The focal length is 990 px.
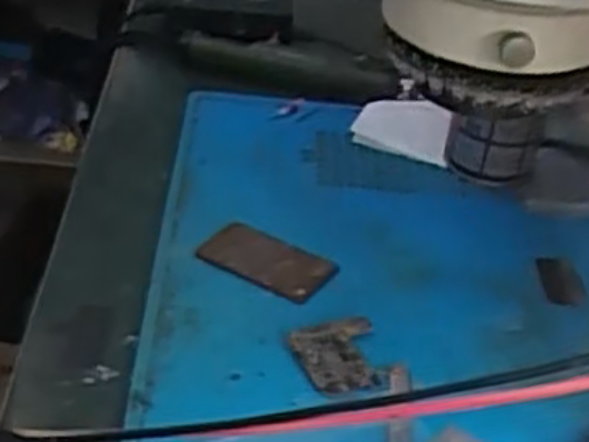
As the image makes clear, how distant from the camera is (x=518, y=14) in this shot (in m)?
0.341

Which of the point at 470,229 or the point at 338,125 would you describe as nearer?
the point at 470,229

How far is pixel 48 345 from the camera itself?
1.375 feet

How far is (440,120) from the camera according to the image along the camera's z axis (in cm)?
60.3

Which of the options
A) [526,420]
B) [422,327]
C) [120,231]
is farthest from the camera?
[120,231]

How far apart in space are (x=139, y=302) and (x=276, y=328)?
6.5 centimetres

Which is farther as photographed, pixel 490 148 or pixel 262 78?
pixel 262 78

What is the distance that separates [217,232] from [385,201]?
10.3 cm

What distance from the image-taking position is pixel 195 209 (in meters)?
0.511

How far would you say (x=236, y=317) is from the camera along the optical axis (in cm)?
43.7

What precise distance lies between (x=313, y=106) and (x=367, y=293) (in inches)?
6.67

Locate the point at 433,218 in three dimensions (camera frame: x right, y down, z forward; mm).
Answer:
(73, -1, 527)

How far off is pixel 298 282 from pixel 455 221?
11.0 centimetres

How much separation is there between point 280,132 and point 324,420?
28.5 centimetres

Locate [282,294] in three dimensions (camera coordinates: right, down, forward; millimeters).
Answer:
(-6, 34, 453)

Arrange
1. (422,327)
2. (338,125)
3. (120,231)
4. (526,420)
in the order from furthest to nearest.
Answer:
(338,125) > (120,231) > (422,327) > (526,420)

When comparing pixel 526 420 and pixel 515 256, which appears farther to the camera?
pixel 515 256

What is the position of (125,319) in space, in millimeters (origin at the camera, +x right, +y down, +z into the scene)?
(-76, 44, 437)

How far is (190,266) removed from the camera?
18.32 inches

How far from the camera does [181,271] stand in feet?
1.515

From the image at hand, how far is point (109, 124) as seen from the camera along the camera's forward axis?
580 mm

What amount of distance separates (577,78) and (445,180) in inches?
7.41

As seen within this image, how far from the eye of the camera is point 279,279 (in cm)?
46.0
